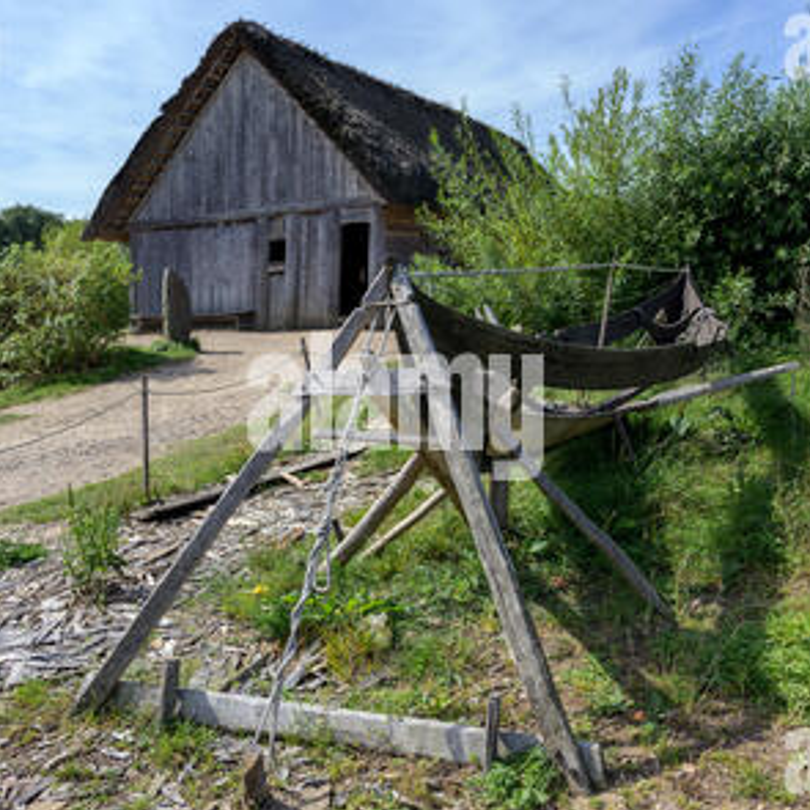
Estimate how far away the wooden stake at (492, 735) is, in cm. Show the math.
Endpoints: (494, 693), (489, 768)
Actual size ~ 26.1 cm
Apparent size = sqrt((494 - 489)**2 + (768 - 693)**2) = 75 px
Focal length ~ 750 px
Distance from the camera = focal length * actual size / apparent size = 750 * 26.1 / 75 = 261.0 cm
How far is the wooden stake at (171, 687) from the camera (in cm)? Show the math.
Endpoints: (172, 658), (166, 725)
Actual size ~ 25.8 cm
Apparent size = sqrt((172 - 166)**2 + (725 - 658)**2) = 67 px
Distance from the camera = focal length * actual size / apparent size = 750 * 25.8 / 67 = 288.8 cm
